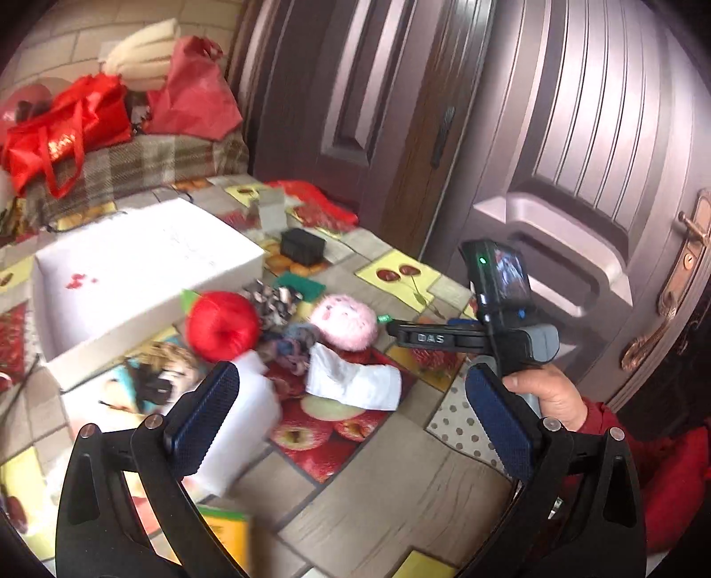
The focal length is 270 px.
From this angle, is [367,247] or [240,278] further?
[367,247]

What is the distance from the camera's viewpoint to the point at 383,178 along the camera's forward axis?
0.74 meters

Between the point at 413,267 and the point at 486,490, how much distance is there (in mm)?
370

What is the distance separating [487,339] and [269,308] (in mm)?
209

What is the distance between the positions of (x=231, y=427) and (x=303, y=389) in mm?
92

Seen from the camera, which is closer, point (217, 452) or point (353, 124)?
point (217, 452)

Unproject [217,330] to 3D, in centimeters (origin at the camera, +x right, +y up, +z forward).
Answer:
(-11.4, -3.4, 21.1)

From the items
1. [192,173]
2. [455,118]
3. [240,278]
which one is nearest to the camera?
[240,278]

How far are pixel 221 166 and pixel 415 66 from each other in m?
0.62

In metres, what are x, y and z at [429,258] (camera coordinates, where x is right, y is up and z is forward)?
(0.217, 0.091, 0.742)

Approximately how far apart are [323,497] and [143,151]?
813 mm

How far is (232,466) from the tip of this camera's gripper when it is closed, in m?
0.12

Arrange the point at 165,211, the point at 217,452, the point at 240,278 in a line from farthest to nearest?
the point at 165,211 > the point at 240,278 > the point at 217,452

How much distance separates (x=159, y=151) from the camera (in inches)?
20.78

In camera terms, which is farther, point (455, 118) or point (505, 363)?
point (455, 118)

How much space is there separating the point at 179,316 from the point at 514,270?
0.35 meters

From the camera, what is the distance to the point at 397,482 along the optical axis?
0.602ft

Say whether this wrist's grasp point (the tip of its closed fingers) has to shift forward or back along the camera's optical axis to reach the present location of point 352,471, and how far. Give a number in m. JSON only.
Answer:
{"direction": "forward", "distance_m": 0.054}

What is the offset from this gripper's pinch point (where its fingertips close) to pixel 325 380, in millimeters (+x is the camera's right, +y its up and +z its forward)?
(-22, -42, 94)

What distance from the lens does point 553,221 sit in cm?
51.1

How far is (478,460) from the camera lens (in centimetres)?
20.6

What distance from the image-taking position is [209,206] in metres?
0.50

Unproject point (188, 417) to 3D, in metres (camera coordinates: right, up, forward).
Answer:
(-0.052, -0.040, 0.069)

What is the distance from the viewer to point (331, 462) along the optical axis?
18.8cm

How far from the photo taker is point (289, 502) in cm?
15.1

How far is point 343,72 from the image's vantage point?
669 millimetres

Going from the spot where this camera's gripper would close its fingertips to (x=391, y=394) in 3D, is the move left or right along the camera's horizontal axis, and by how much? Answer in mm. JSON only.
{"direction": "right", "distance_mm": 34}
